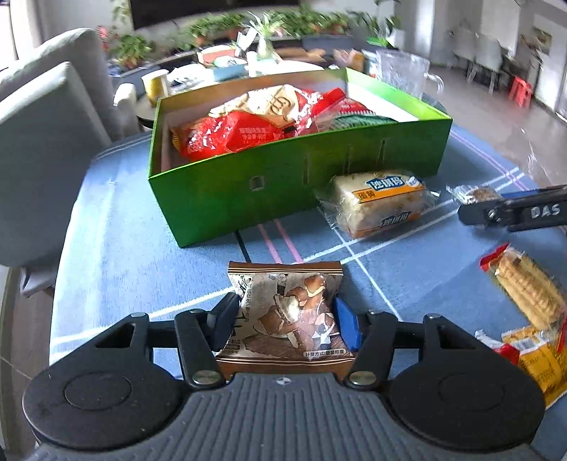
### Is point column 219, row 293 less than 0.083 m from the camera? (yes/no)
No.

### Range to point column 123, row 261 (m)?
I'd say 0.186 m.

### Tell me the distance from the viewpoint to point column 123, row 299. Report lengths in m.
Approximately 0.163 m.

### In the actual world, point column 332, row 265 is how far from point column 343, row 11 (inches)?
~120.3 in

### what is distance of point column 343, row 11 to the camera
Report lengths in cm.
Around 205.3 cm.

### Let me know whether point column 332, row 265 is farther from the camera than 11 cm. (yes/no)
Yes.

